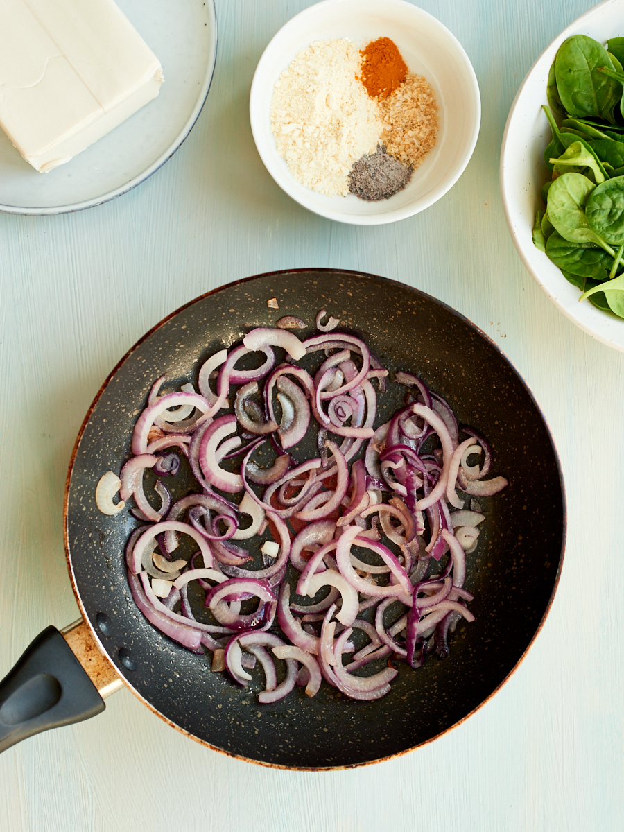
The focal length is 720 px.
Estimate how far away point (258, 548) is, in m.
0.39
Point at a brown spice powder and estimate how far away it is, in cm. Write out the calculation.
Pixel: (410, 120)
Edges: (407, 163), (413, 72)
Size in pixels = √((413 - 407)² + (163 - 72)²) = 91 px
Actual size ≈ 4.7 cm
Distance = focal length · actual size / size in pixels = 720 · 4.7 / 91 = 37.2 cm
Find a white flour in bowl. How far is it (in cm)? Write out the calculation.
Pixel: (324, 116)
Edges: (324, 41), (324, 193)
Size in pixels = 193 - 41 = 152 px
Actual size ≈ 7.7 cm
Distance = focal length · actual size / size in pixels = 720 · 7.7 / 152 = 36.5 cm
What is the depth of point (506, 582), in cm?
40.0
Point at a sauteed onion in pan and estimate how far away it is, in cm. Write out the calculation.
Pixel: (302, 513)
Edges: (139, 420), (471, 613)
Size in pixels = √((471 - 139)² + (613 - 420)²) = 384 px
Actual size ≈ 21.1 cm
Distance = focal length · actual size / size in pixels = 720 · 21.1 / 384 = 39.6 cm
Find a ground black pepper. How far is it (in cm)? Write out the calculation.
Pixel: (378, 176)
Edges: (349, 184), (411, 167)
Size in pixels = √((411 - 349)² + (184 - 167)²) = 64 px
Actual size ≈ 3.3 cm
Distance = focal length · actual size / size in pixels = 720 · 3.3 / 64 = 37.1 cm
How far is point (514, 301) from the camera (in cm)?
40.4
